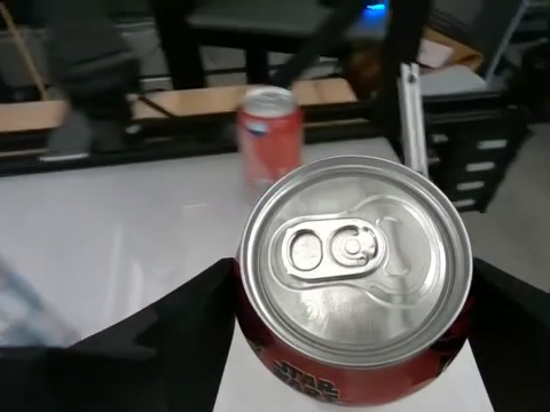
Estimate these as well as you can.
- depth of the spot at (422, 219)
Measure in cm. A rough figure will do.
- Approximately 9 centimeters
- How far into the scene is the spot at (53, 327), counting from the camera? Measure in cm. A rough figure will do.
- Approximately 30 centimeters
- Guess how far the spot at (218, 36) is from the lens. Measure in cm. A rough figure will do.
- Approximately 72 centimeters
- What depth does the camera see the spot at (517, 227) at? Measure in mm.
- Approximately 1489 millimeters
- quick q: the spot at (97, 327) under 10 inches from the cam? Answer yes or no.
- No
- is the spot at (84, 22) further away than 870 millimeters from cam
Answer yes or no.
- No
